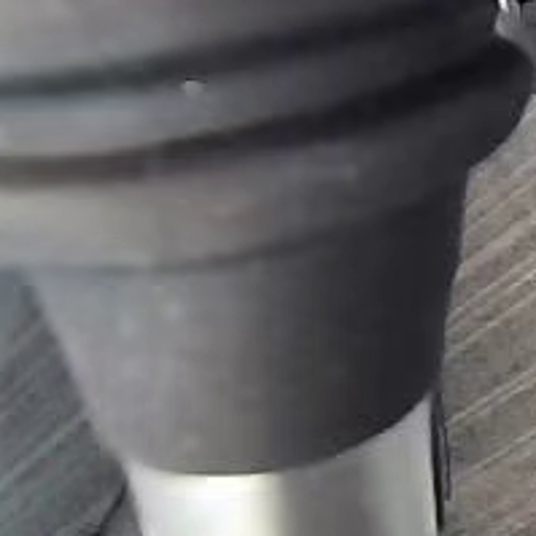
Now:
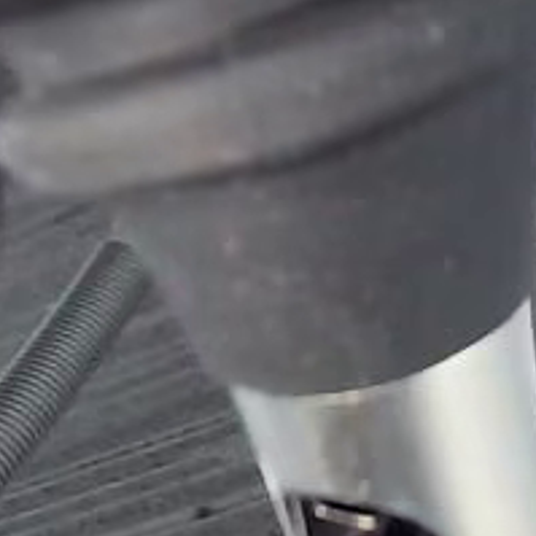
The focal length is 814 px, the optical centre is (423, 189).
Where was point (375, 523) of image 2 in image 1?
on the gripper
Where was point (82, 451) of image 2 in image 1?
out of view
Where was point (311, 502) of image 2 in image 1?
on the gripper
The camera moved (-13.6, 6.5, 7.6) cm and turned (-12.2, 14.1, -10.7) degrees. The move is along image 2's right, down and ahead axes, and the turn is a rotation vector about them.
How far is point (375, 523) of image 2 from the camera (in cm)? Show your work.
Same point in image 1: it moves with the camera, so can't triangulate
Estimated depth ≈ 5.9 cm
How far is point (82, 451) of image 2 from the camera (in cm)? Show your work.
Same point in image 1: out of view, so can't triangulate
Estimated depth ≈ 69.1 cm
